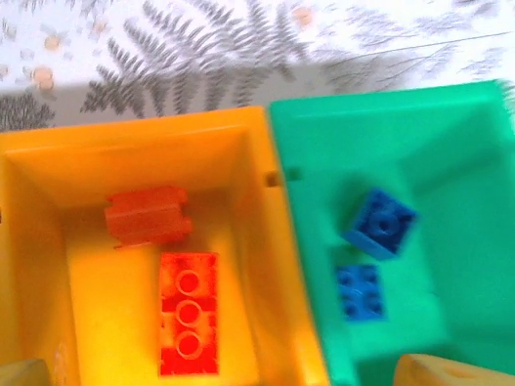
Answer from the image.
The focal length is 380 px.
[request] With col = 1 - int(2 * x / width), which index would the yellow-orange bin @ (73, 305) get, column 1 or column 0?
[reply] column 1
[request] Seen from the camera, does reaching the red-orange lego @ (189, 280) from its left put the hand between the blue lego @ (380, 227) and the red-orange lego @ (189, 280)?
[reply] no
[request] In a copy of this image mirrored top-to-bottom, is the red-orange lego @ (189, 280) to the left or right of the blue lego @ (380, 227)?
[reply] left
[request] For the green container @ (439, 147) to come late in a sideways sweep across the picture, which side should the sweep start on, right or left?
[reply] left
